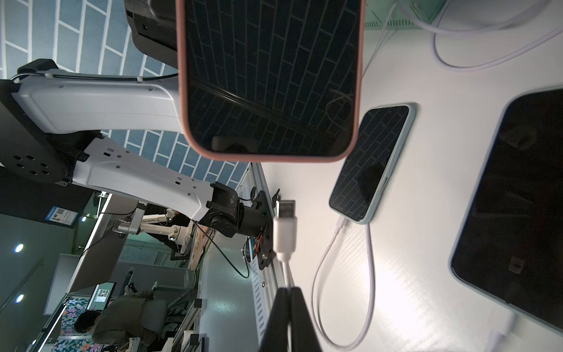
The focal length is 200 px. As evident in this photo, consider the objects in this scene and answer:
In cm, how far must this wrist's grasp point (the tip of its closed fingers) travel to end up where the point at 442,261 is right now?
16.1

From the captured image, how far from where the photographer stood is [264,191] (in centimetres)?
52.5

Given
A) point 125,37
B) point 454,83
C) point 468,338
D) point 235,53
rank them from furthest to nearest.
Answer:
point 125,37, point 454,83, point 468,338, point 235,53

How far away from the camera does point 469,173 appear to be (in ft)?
0.581

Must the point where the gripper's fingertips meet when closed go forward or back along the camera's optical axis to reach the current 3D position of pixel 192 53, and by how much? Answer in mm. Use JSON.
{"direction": "back", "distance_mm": 24}

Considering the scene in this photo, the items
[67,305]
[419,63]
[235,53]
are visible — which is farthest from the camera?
[67,305]

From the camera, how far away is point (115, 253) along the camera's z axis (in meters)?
0.723

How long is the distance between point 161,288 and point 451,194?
8.478 ft

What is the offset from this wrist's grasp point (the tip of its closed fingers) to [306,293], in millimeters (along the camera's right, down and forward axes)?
(35, 107, 202)

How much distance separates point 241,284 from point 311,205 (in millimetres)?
271

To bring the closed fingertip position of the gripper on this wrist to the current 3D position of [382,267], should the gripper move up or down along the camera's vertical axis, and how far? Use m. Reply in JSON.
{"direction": "down", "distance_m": 0.037}

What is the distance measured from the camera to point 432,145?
210 millimetres

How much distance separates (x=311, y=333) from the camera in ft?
0.217

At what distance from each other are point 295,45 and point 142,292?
2.336 metres

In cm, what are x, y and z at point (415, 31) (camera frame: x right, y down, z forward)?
(18.6, -19.5, 27.7)

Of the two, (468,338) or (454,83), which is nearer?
(468,338)

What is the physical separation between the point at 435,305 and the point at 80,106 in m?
0.421

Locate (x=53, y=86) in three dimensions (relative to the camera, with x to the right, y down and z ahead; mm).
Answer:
(-264, -102, 228)

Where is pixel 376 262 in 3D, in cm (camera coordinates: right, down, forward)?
(10.6, 8.6, 22.2)

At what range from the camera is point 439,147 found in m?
0.204

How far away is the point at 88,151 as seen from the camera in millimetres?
271

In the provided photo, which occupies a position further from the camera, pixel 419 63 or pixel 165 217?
pixel 165 217

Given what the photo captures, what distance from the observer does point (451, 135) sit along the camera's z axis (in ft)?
0.649

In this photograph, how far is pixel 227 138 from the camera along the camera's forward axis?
0.078m

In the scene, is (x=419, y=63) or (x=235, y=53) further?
(x=419, y=63)

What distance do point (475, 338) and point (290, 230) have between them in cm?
17.0

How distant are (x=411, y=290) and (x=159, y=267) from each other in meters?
2.756
